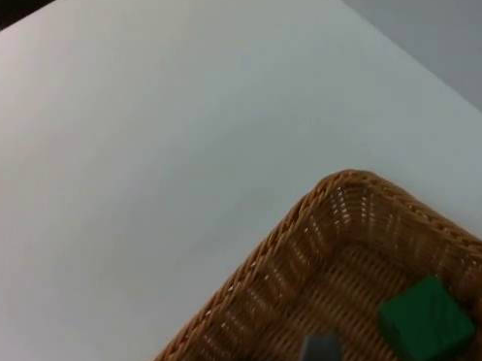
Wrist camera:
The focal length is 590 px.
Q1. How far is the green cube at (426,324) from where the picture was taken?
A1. ~41.2 centimeters

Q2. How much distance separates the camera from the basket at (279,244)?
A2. ~45.0 centimeters

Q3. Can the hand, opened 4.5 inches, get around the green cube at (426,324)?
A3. Yes

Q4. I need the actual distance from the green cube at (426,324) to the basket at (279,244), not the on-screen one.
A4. ~12.2 centimeters

